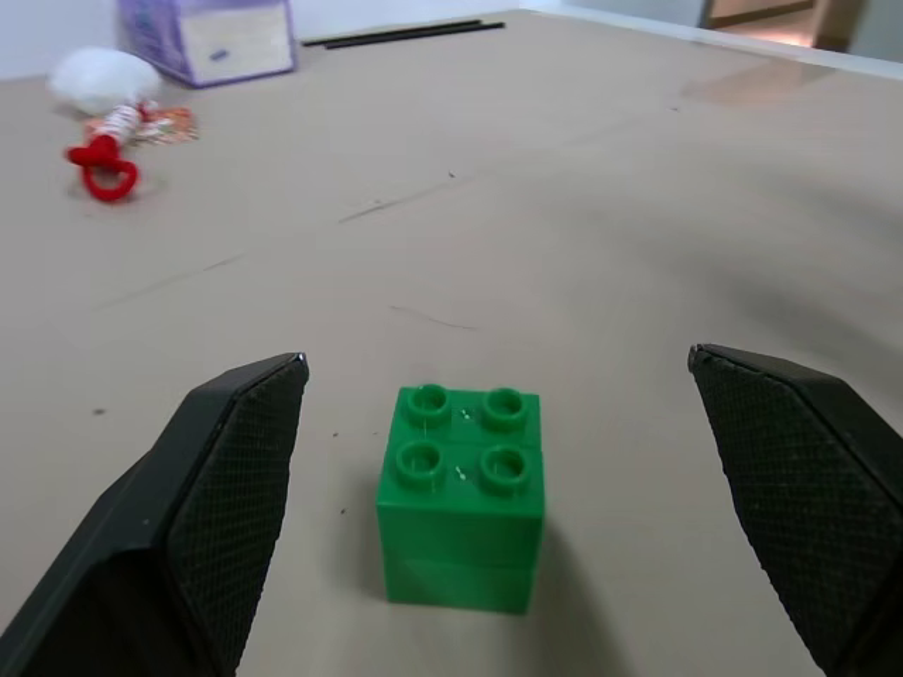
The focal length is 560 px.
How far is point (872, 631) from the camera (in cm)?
6.1
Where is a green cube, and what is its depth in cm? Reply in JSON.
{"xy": [462, 494], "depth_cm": 10.7}
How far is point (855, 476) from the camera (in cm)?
6.3
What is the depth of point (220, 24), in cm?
41.2
